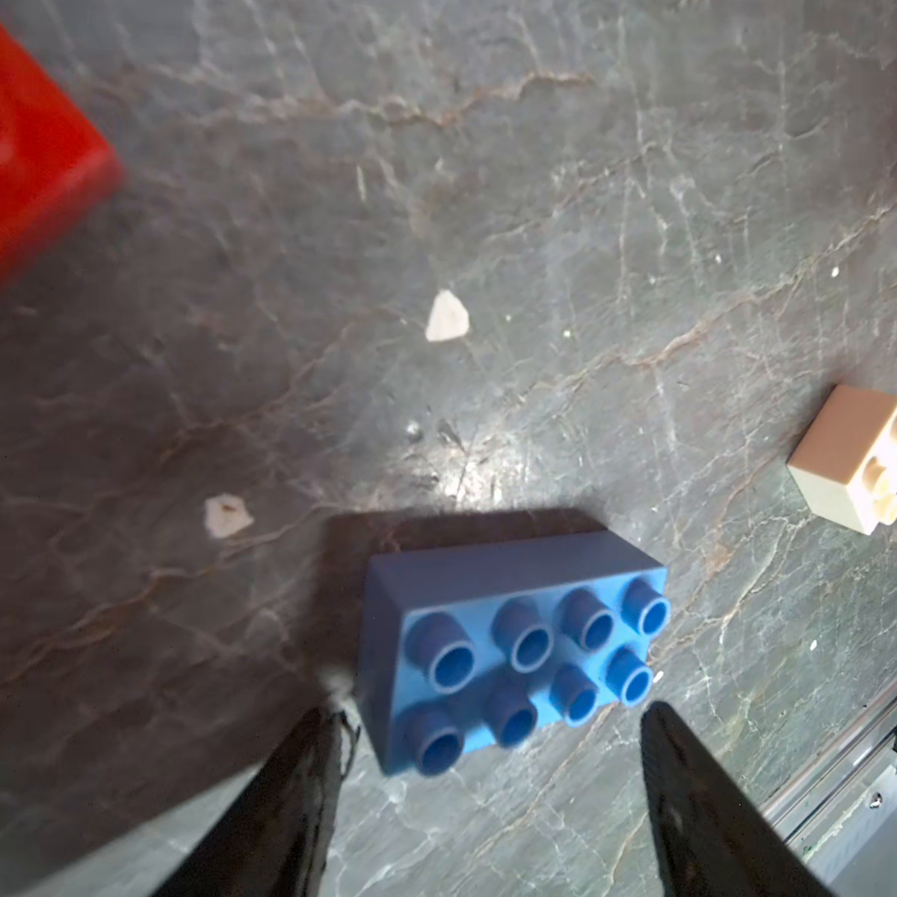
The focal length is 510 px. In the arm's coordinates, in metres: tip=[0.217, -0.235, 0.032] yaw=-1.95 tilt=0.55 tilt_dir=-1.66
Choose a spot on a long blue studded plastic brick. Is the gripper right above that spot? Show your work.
Long blue studded plastic brick: pixel (515, 643)
Where the gripper would land: (489, 732)
Error right in the image: about 0.004 m
Error up in the image: about 0.020 m
Image right, in the arm's axes = (cos(yaw), sin(yaw)) = (cos(-1.95), sin(-1.95)) = (-0.370, -0.929)
Image up, in the arm's axes = (-sin(yaw), cos(yaw)) = (0.929, -0.370)
Move = error right * image right + error up * image up = 0.004 * (-0.370, -0.929) + 0.020 * (0.929, -0.370) = (0.017, -0.011) m
New position = tip + move = (0.217, -0.235) + (0.017, -0.011) = (0.234, -0.246) m
Distance to move = sqrt(0.017^2 + (-0.011)^2) = 0.02025 m
Lined up (within 0.02 m)? 0.02025 >= 0.02, so no
